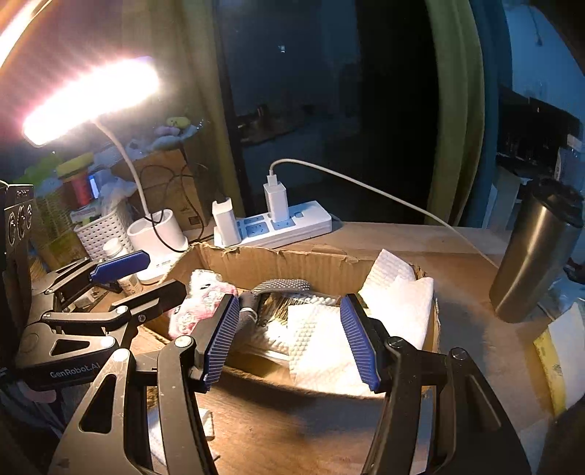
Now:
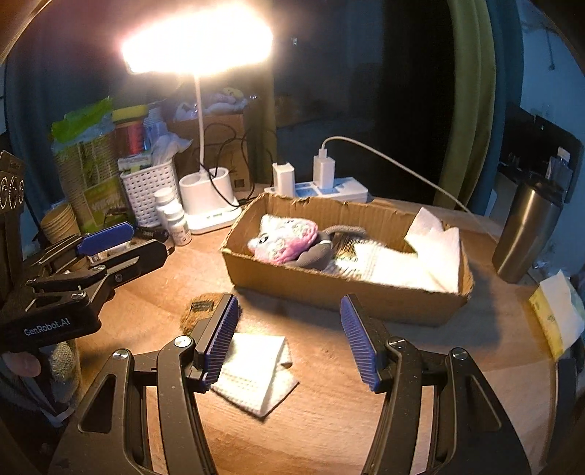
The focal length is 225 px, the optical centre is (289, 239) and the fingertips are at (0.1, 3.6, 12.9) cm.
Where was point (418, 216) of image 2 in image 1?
[378, 261]
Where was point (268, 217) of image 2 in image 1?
[198, 273]
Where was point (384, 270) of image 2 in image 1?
[321, 343]
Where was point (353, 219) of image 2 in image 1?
[294, 271]
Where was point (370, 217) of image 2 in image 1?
[314, 268]
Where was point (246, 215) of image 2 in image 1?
[172, 272]
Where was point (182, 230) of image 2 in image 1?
[129, 283]
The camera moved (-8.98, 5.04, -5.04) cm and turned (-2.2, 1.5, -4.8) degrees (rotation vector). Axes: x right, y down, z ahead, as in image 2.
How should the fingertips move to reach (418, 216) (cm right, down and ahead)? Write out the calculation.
Match in image 1: (378, 261)
Lens distortion: too large to triangulate
Depth ≈ 25.8 cm
Right of the camera ≈ 16.8 cm
Down from the camera ≈ -3.0 cm
Offset = (right, down, depth) − fingertips = (16.8, -3.0, 25.8) − (0.1, 3.6, 12.9) = (16.7, -6.6, 12.9) cm
Between the fingers? no
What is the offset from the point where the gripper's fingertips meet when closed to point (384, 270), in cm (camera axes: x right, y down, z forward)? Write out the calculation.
Match in image 1: (321, 343)
Lens distortion: too large to triangulate
Depth ≈ 23.2 cm
Right of the camera ≈ 10.6 cm
Down from the camera ≈ 3.5 cm
Offset = (right, down, depth) − fingertips = (10.6, 3.5, 23.2) − (0.1, 3.6, 12.9) = (10.5, -0.1, 10.3) cm
Between the fingers? no
